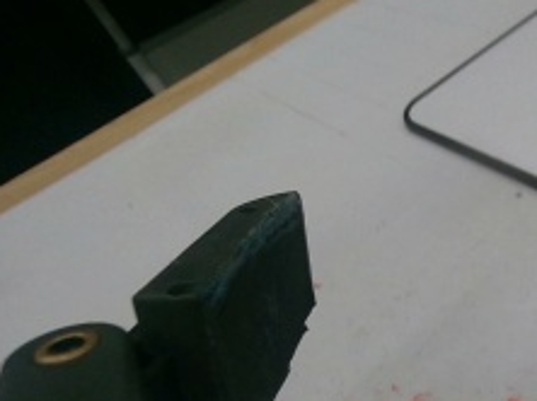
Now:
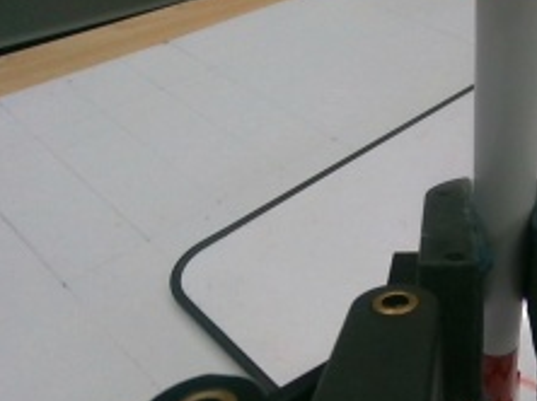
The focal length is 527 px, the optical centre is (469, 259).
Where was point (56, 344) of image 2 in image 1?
[348, 158]
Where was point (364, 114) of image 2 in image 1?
[505, 11]
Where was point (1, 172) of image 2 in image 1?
[283, 89]
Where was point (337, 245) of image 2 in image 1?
[503, 83]
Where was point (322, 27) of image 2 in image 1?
out of view
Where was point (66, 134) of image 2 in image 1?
[311, 63]
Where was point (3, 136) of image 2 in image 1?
[276, 71]
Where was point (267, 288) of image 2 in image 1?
[464, 112]
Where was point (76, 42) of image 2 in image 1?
[288, 19]
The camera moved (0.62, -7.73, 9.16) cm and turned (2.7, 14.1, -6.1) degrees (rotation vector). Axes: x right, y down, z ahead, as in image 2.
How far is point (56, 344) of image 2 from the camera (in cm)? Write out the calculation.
In image 1: (348, 158)
Lens distortion: small
Without the rotation = (348, 158) rotated by (-2.7, -14.1, 6.1) degrees = (214, 155)
Shift in y = 155 - 344 = -189 px
Pixels from centre = 155 - 259 = -104 px
Depth = (focal length · move down - pixels from centre · move ahead) / shift = (527 · (-7.73) - (-104) · 9.16) / (-189) = (-4073.71 - (-952.64)) / (-189) = -3121.07 / (-189) = 16.5 cm
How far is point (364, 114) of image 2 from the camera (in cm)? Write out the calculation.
In image 1: (505, 11)
Lens distortion: small
Without the rotation = (505, 11) rotated by (-2.7, -14.1, 6.1) degrees = (400, 37)
Shift in y = 37 - 114 = -77 px
Pixels from centre = 37 - 259 = -222 px
Depth = (focal length · move down - pixels from centre · move ahead) / shift = (527 · (-7.73) - (-222) · 9.16) / (-77) = (-4073.71 - (-2033.52)) / (-77) = -2040.19 / (-77) = 26.5 cm
